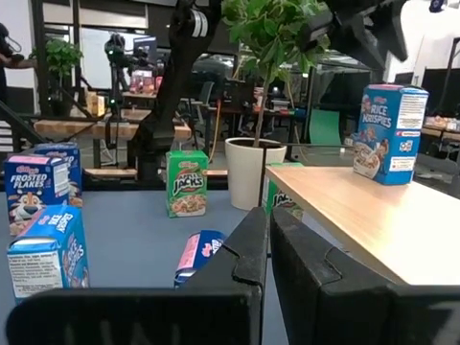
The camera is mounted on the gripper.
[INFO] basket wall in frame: no
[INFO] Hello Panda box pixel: not in view
[INFO] light-blue cereal box position in the image: [390, 134]
